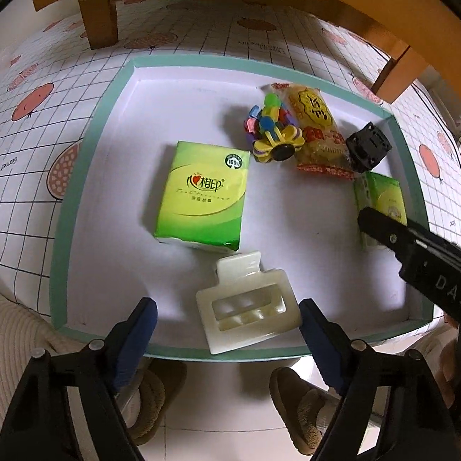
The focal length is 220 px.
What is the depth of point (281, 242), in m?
0.146
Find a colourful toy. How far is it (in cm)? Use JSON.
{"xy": [272, 131], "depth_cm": 12.3}
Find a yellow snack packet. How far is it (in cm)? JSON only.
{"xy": [315, 120], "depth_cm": 14.1}
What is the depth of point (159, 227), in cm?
11.4
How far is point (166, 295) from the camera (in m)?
0.129
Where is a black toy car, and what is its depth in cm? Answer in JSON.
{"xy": [368, 147], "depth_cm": 14.7}
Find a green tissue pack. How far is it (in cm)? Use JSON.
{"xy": [203, 195], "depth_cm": 12.0}
